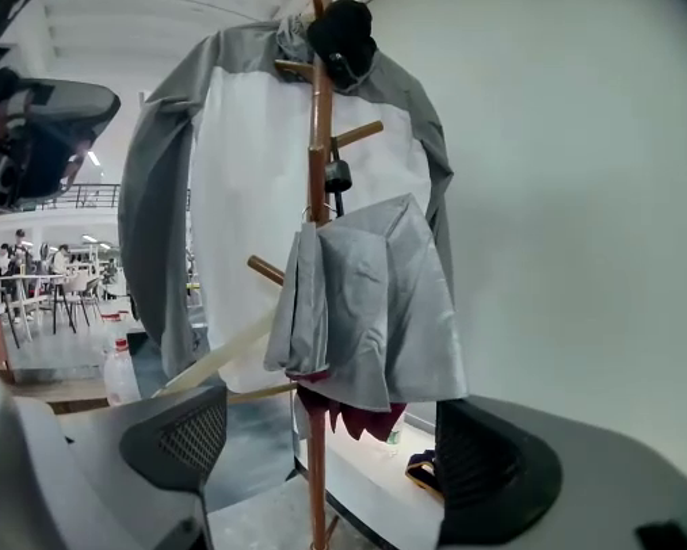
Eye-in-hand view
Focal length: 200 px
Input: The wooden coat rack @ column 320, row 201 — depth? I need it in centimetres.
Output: About 24.2 centimetres.
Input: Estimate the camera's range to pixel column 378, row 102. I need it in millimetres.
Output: About 353 millimetres.
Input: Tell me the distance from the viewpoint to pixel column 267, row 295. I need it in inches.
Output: About 10.8 inches.
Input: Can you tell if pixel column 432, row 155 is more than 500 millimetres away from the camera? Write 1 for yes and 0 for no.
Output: 0
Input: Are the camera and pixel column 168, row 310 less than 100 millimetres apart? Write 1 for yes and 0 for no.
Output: 0
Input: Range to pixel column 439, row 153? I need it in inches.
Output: About 13.0 inches.
